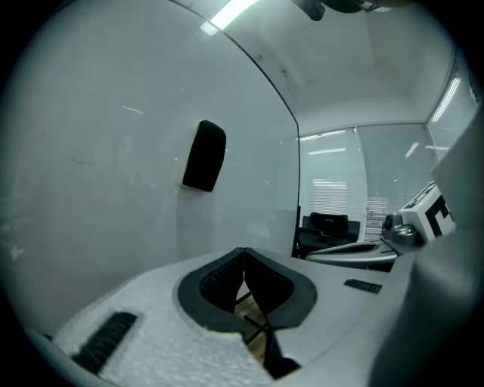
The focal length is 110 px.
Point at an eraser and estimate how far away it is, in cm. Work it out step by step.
Pixel: (205, 156)
Endpoints: (189, 151), (223, 161)
Size in the image = √((223 − 189)² + (161 − 151)²) = 35 px
Physical size ≈ 5.2 cm
Distance = focal length × physical size / size in the image = 110 × 5.2 / 35 = 16.3 cm
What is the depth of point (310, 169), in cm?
163.3
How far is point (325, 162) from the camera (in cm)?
147.8
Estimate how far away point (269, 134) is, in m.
0.372
